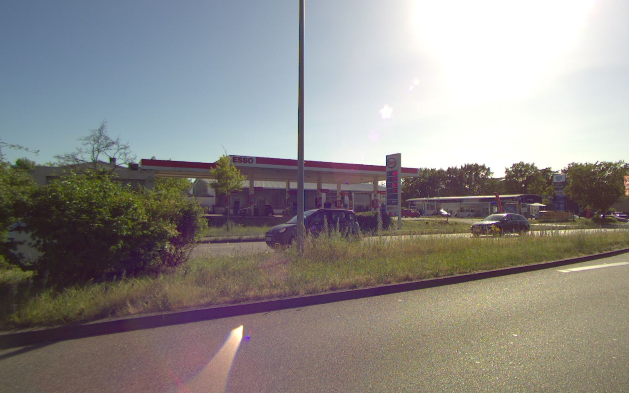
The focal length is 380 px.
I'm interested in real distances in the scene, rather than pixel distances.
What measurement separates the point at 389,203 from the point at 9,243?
3025 cm

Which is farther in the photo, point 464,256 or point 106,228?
point 464,256

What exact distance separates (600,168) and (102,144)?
58215 millimetres

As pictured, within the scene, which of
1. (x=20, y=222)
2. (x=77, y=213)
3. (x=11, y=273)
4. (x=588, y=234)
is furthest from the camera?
(x=588, y=234)

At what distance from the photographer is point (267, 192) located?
61413mm

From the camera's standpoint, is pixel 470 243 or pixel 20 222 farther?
pixel 470 243

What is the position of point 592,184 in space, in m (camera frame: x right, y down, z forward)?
(37.31, -1.54, 49.58)

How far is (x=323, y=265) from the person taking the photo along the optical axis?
6774 millimetres

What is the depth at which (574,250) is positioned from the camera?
1080 cm

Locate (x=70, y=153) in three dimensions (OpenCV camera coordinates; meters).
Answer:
(-15.00, -2.56, 23.94)

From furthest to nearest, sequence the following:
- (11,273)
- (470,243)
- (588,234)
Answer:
(588,234) > (470,243) > (11,273)

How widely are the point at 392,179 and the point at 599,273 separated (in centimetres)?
2572

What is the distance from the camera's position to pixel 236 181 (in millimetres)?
26181

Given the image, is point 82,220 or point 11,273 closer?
point 82,220

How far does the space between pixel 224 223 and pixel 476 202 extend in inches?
2324

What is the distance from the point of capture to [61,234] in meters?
5.25

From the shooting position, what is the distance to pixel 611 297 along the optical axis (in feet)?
19.5

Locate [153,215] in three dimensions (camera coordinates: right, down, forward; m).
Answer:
(-2.75, 0.32, 6.61)

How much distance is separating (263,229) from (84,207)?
1714 centimetres

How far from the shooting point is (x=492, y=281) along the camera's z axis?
7.08m

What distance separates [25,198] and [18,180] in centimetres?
82

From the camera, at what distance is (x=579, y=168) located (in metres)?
54.0

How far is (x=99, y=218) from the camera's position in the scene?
558cm
